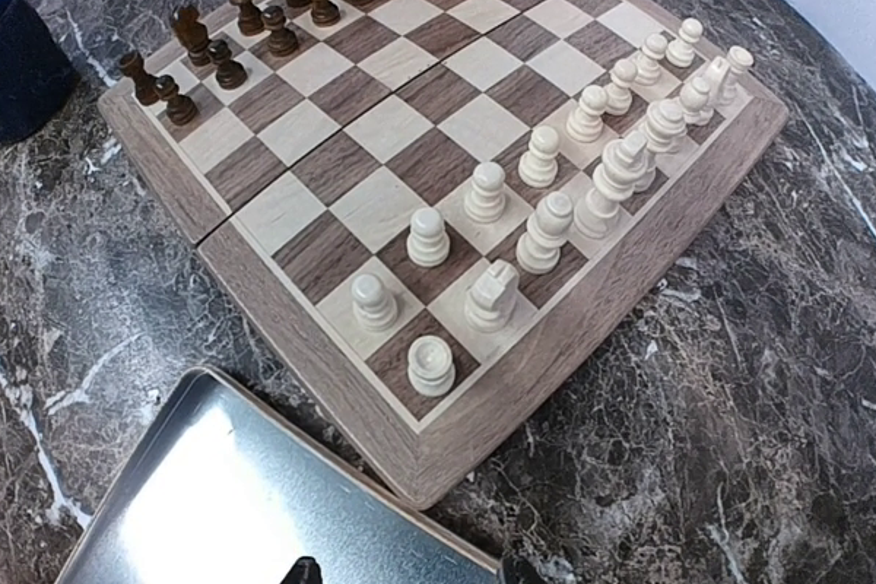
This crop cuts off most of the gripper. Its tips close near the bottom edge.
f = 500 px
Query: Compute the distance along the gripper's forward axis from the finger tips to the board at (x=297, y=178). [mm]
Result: about 152 mm
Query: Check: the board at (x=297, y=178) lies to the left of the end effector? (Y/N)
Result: Y
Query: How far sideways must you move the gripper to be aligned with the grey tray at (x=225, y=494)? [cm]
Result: left: 8 cm
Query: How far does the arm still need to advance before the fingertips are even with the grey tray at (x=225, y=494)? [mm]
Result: about 83 mm
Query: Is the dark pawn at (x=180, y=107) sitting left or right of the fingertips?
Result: left
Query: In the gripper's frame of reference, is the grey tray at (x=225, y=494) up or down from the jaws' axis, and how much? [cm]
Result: down: 6 cm
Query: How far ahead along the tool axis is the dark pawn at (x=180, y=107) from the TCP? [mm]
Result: about 179 mm
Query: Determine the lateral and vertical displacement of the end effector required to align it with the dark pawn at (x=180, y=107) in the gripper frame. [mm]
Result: left: 115 mm, then up: 93 mm
